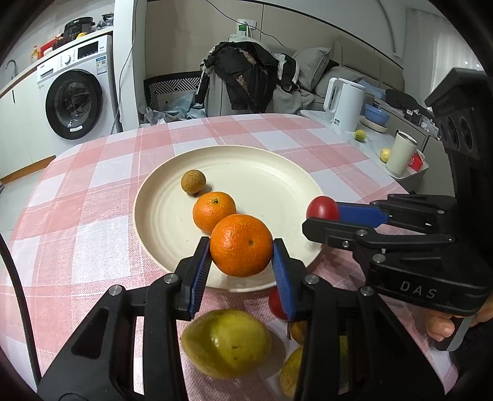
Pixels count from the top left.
[request] Which is wider when you consider the real objects, the white kettle at x=343, y=103 or the orange at x=240, y=238?
[reply] The white kettle
[request] Pretend the robot grabs the white kettle at x=343, y=103 and brings it to the yellow fruit at x=226, y=343. Does the gripper carry it left or right in the frame?
[reply] Left
[request] The red tomato at x=322, y=206: which way does the orange at x=240, y=238 have to move to get there, right or left?
[reply] Right
[request] depth relative to the camera, the cream plate at x=271, y=188 vs the yellow fruit at x=226, y=343: farther or closer?
[reply] Farther
[request] camera-relative depth of the white kettle at x=343, y=103 versus the cream plate at x=271, y=188: farther or closer?
[reply] Farther
[request] To get the cream plate at x=271, y=188 over to the red tomato at x=322, y=206, would it have to move closer to the camera or farther from the camera?
[reply] Closer
[request] Which vertical direction in the image is the red tomato at x=322, y=206 from the yellow fruit at x=226, y=343? Answer up or down.
[reply] Up
